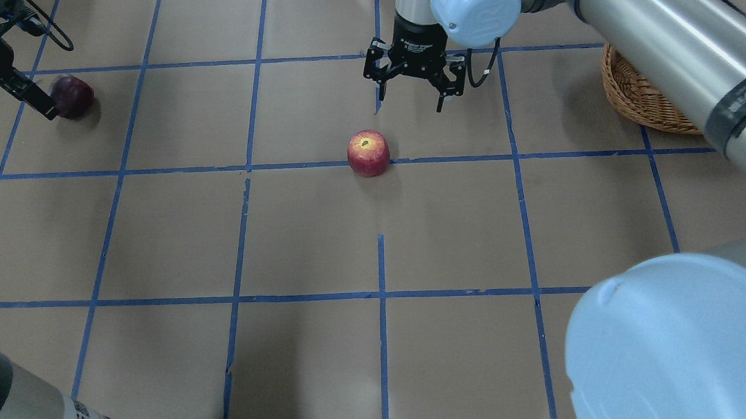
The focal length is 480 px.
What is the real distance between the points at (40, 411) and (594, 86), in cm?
94.1
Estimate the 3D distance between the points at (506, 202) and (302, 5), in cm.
60.0
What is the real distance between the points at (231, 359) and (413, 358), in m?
0.284
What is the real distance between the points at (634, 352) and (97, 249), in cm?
86.3
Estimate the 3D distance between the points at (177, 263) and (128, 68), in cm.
44.3
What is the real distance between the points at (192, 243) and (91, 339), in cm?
21.0
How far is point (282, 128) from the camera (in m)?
0.928
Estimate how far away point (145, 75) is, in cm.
99.5
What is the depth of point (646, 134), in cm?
87.4
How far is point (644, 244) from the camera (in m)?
0.799
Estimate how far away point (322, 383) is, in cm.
73.9
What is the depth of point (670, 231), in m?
0.803
